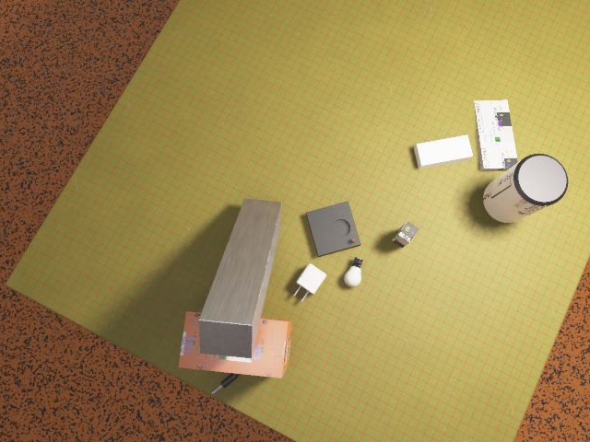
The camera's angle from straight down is 11 deg.
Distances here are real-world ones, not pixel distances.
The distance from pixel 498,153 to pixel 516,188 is 13.4 centimeters.
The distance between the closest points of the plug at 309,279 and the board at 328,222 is 1.5 centimeters.
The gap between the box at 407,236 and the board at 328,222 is 4.5 centimeters.
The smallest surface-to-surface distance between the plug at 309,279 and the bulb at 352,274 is 2.4 centimeters.
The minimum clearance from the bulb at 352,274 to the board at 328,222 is 1.4 centimeters.
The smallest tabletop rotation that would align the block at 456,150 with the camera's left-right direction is 10 deg.
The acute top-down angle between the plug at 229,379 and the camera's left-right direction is 38 deg.
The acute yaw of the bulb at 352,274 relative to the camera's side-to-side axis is 71 deg.
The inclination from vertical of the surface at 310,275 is 89 deg.
